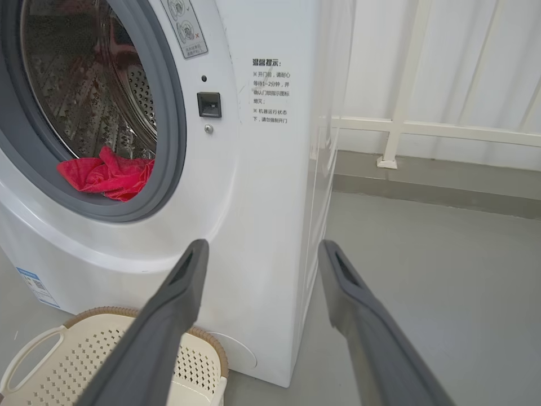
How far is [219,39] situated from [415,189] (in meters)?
0.99

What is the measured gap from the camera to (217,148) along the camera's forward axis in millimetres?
281

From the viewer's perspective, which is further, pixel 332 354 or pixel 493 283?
pixel 493 283

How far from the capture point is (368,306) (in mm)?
76

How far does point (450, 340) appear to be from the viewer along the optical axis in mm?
562

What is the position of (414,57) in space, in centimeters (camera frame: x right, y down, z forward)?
(48.0, -48.6, 98.6)

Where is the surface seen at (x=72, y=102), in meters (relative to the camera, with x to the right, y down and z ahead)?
(-0.416, -0.211, 0.565)

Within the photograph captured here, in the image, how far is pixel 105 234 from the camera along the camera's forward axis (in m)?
0.41

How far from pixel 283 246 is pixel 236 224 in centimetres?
5.5

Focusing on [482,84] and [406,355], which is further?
[482,84]

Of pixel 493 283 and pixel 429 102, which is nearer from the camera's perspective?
pixel 493 283

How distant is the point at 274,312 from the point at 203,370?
205 millimetres

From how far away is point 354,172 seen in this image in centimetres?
111.8

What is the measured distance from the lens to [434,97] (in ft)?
3.64

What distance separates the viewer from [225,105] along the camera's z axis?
257 mm

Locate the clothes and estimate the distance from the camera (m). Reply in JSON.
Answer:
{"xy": [107, 175], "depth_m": 0.431}

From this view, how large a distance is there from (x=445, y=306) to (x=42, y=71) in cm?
95.7

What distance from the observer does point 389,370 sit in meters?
0.06
